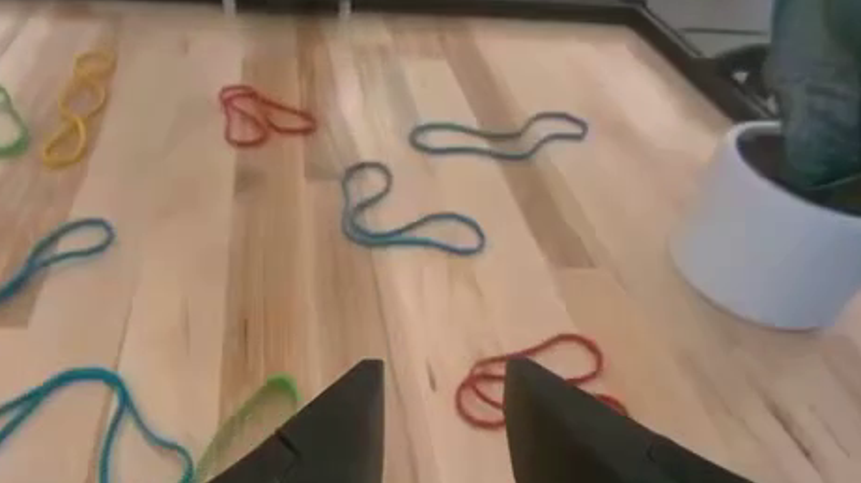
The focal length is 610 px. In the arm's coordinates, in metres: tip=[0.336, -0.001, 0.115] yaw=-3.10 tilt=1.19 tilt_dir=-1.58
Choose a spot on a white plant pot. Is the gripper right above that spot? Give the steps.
White plant pot: at (779, 256)
Spot straight below the gripper: below the picture
Offset right in the picture: about 0.198 m
Offset up in the picture: about 0.162 m
Picture right, in the arm's axes = (cos(yaw), sin(yaw)) = (cos(-3.10), sin(-3.10)) = (-0.999, -0.042)
Picture up, in the arm's axes = (-sin(yaw), cos(yaw)) = (0.042, -0.999)
Move = offset right * picture right + offset up * picture up = 0.198 * (-0.999, -0.042) + 0.162 * (0.042, -0.999) = (-0.191, -0.170) m
Target = tip + move = (0.336, -0.001) + (-0.191, -0.170) = (0.145, -0.171) m
Distance to move = sqrt((-0.191)^2 + (-0.170)^2) = 0.256 m
Lined up (within 0.02 m)? 0.256 >= 0.02, so no
